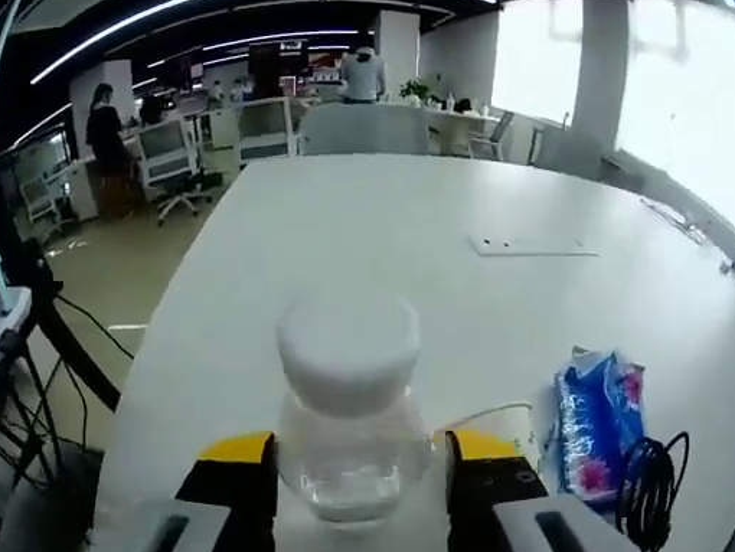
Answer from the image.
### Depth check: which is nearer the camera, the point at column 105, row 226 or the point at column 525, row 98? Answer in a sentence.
Weighing the point at column 105, row 226 against the point at column 525, row 98 for camera distance, the nearer is the point at column 105, row 226.

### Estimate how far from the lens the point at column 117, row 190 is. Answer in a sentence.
From the lens, the point at column 117, row 190 is about 7.8 ft away.

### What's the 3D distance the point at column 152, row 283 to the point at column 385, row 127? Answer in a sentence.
The point at column 152, row 283 and the point at column 385, row 127 are 5.6 ft apart.

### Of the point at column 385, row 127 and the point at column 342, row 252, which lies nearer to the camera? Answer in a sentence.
Between the point at column 385, row 127 and the point at column 342, row 252, the one more in the foreground is the point at column 342, row 252.

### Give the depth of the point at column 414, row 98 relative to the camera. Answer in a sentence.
The depth at the point at column 414, row 98 is 9.8 ft.

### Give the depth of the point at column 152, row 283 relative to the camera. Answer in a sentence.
The camera is separated from the point at column 152, row 283 by 5.4 ft.

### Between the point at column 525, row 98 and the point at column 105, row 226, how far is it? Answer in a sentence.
The segment joining the point at column 105, row 226 and the point at column 525, row 98 has a length of 17.5 ft.

